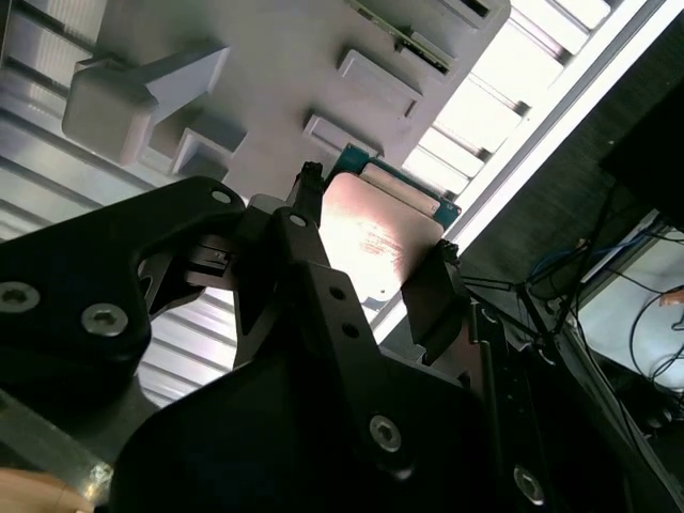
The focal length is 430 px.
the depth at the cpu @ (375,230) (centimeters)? That's 14.9 centimeters.
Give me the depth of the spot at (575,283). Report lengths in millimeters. About 1102 millimeters.
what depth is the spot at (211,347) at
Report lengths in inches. The spot at (211,347) sits about 16.9 inches away.
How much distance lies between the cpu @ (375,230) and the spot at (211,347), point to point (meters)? Just about 0.332 meters.
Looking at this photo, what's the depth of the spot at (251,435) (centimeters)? It's 6.2 centimeters away.
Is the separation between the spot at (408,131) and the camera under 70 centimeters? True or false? True.
